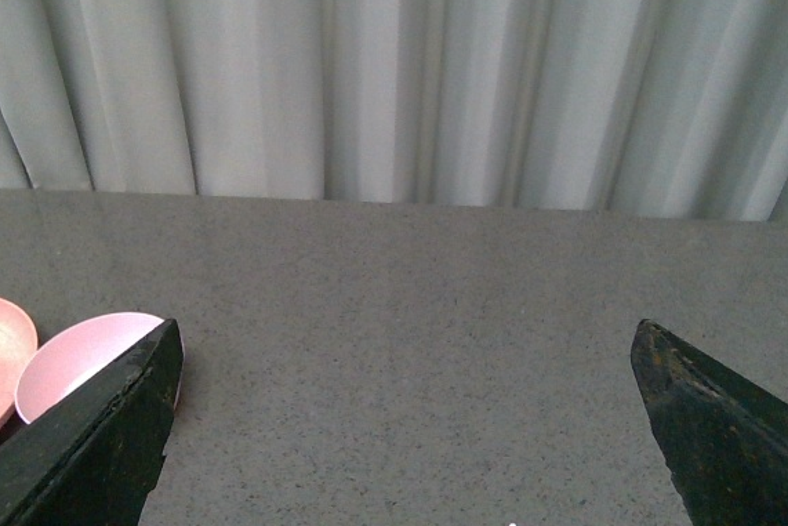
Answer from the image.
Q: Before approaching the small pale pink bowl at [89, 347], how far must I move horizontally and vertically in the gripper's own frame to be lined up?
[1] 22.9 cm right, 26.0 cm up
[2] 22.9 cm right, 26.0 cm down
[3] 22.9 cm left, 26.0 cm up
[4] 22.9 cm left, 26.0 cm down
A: 4
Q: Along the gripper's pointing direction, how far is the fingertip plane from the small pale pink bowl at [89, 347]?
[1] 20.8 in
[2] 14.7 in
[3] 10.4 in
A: 3
